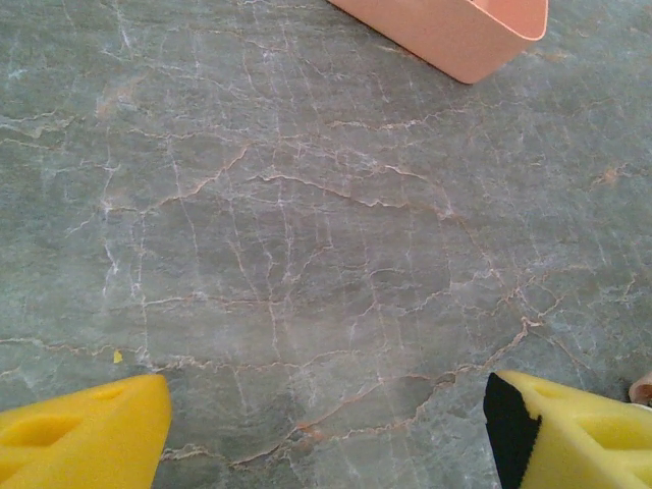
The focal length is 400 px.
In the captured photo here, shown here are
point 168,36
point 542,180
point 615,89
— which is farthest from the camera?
point 615,89

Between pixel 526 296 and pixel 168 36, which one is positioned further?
pixel 526 296

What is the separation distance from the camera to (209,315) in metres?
0.141

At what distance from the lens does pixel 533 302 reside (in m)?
0.206

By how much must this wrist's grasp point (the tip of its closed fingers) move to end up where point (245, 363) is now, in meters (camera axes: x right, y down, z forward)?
(-0.028, 0.007, 0.047)

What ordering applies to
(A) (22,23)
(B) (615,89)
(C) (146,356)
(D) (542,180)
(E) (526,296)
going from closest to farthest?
1. (C) (146,356)
2. (A) (22,23)
3. (E) (526,296)
4. (D) (542,180)
5. (B) (615,89)

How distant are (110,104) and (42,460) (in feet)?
0.438

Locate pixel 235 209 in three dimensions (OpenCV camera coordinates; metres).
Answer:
(-0.034, -0.014, 0.158)

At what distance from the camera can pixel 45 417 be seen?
72mm

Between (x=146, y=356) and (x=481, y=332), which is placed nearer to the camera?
(x=146, y=356)

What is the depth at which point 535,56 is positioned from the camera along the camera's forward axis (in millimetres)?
290

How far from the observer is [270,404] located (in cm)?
13.9

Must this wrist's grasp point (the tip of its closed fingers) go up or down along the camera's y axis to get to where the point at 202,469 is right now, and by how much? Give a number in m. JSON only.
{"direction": "down", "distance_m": 0.035}

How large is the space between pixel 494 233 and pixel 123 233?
0.577ft

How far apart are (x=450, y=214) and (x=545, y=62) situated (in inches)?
7.07

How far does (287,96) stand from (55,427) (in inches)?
6.23

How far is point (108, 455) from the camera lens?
0.071m

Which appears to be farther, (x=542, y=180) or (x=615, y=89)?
(x=615, y=89)

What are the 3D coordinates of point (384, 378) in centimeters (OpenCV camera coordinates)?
(2.5, 5.3, 15.9)

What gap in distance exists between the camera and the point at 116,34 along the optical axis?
0.537 ft

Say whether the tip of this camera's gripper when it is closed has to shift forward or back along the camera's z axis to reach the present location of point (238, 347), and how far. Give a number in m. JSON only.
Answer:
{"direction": "forward", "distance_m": 0.048}

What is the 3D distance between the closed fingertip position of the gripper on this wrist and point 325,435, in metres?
0.059

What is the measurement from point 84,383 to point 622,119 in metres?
0.388

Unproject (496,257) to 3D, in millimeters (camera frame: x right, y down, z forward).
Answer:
(90, 6, 206)

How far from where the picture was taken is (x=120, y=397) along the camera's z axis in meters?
0.079

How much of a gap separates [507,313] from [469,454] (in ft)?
0.228

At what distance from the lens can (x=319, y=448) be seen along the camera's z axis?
0.460 feet
